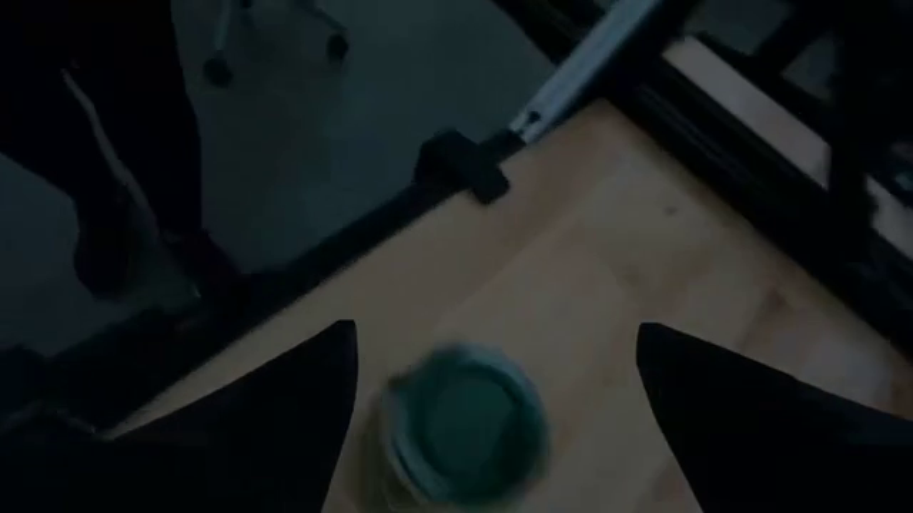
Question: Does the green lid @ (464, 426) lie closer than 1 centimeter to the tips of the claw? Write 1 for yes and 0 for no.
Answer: 0

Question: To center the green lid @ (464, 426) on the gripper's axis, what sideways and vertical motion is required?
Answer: left: 9 mm, down: 31 mm

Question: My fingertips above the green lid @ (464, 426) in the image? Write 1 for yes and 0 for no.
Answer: 1

